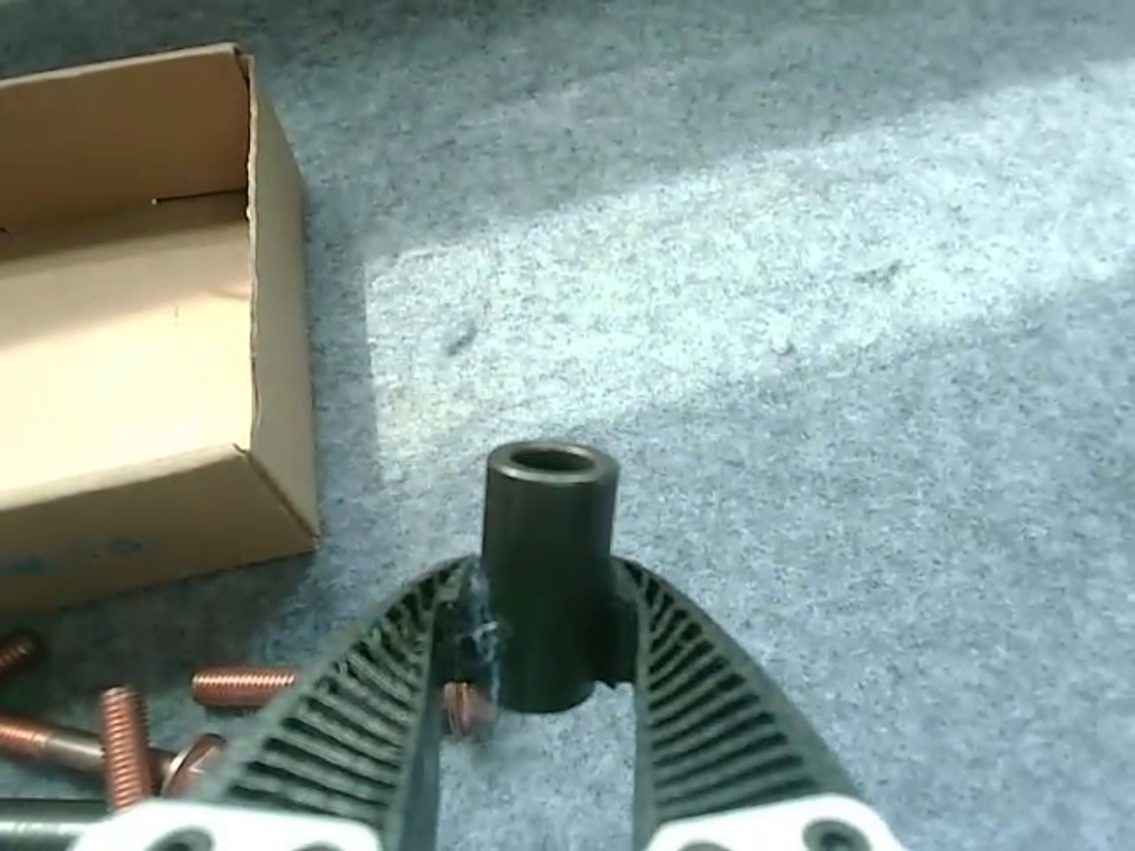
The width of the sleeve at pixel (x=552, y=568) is 1.8 cm.
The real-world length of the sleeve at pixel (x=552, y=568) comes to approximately 4.0 cm.
